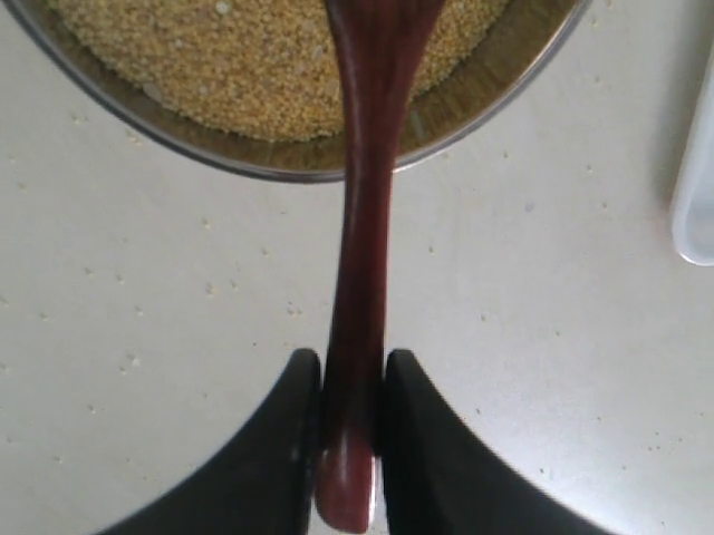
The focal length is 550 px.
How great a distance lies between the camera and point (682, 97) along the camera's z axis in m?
0.23

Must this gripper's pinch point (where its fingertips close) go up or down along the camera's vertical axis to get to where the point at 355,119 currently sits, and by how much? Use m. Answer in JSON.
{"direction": "up", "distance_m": 0.054}

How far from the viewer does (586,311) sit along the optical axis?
274mm

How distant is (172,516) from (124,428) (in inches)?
8.22

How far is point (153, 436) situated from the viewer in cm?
25.2

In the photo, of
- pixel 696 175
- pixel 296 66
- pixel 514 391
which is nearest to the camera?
pixel 296 66

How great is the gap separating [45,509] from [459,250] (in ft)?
0.75

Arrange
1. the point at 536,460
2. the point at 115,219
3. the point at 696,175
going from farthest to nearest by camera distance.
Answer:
the point at 536,460 → the point at 696,175 → the point at 115,219

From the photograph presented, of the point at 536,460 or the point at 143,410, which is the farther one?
the point at 536,460

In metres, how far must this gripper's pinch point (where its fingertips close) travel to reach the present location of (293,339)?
0.13

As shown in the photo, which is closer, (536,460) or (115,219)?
(115,219)

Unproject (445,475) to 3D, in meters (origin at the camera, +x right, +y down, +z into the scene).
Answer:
(0.012, 0.030, 0.073)

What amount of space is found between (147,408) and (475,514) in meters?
0.21

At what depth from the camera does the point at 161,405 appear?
0.24 metres

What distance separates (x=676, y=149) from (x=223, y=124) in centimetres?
19.8

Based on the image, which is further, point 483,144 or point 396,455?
point 483,144

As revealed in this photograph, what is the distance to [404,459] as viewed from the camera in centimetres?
8.5

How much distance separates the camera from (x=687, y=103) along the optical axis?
0.749 ft

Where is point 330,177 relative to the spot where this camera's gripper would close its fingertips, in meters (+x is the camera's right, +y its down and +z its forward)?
(-0.006, -0.049, 0.019)

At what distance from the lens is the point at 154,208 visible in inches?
7.89

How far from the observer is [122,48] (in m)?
0.12

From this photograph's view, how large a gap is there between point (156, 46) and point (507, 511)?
118mm

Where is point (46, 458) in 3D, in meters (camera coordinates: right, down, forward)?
(-0.136, 0.095, 0.245)

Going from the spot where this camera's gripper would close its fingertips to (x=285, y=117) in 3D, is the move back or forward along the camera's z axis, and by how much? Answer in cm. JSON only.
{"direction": "forward", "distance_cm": 2.5}

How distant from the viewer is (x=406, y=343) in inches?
10.19

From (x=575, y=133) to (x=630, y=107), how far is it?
0.080ft

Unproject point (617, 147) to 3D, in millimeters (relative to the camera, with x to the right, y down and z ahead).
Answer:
(110, -40, 231)
